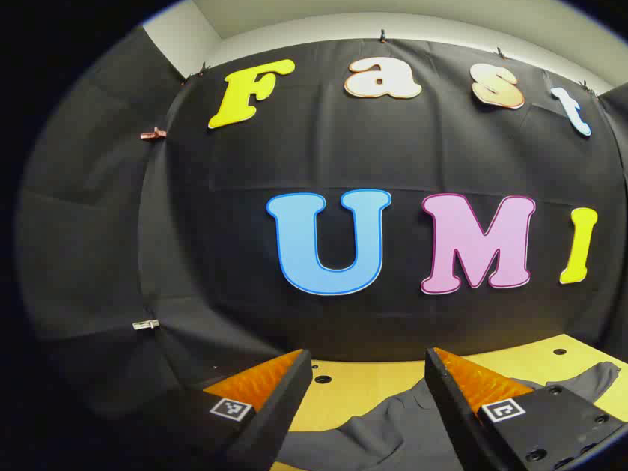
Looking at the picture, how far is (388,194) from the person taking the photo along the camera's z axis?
23.54 inches

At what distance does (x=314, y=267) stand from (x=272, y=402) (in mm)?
575

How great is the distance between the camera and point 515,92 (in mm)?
459

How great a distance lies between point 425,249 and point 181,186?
0.819 metres

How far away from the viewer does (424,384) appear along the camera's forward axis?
50.5cm

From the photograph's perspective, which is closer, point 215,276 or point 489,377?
point 489,377

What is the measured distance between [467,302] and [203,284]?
85.1 cm

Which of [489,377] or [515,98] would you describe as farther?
[515,98]

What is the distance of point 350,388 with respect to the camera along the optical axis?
57.3 cm

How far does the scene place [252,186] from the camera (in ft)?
2.252

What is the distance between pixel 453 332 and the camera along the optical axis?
1.958ft

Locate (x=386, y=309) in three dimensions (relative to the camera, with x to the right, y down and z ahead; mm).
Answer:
(202, 243, 635)

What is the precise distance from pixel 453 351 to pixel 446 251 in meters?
0.419

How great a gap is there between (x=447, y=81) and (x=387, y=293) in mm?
791

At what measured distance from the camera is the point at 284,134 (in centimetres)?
65.4

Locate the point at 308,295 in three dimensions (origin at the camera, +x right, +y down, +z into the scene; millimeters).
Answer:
(-22, 196, 681)

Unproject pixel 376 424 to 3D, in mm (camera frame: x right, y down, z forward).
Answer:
(105, 489, 370)

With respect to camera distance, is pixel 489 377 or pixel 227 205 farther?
pixel 227 205

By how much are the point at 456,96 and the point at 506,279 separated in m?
0.670

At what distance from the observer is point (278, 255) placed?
2.220ft

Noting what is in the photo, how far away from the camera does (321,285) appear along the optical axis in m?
0.655
